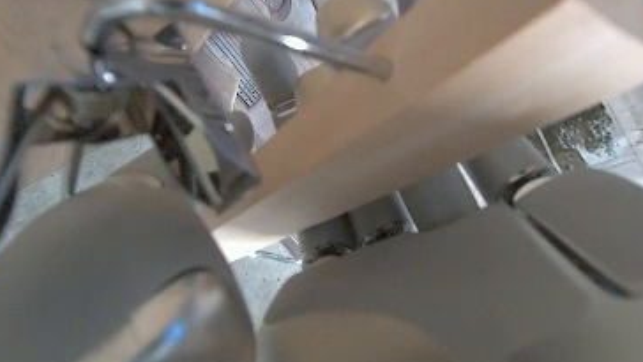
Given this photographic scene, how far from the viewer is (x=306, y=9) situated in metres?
0.571

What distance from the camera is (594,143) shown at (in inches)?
15.89

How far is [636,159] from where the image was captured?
380 millimetres

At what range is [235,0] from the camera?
0.631 metres

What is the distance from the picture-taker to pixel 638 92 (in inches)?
14.03

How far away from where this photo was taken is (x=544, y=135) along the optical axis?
0.444 meters

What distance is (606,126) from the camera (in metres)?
0.388

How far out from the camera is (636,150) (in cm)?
37.7
